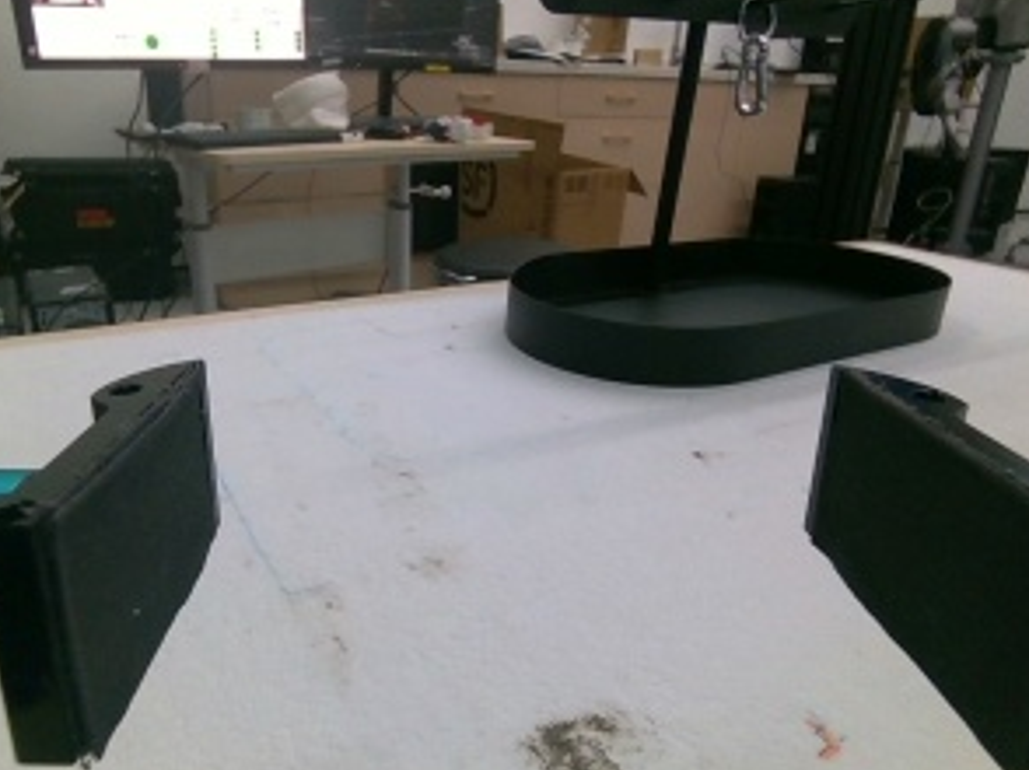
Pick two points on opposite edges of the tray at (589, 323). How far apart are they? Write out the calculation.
True size: about 25.2 cm
Edges: (509, 311), (939, 311)
Size in the image = 939 - 509 = 430 px
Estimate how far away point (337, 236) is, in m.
2.100
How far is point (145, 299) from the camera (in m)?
2.017
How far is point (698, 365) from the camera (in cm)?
37.0
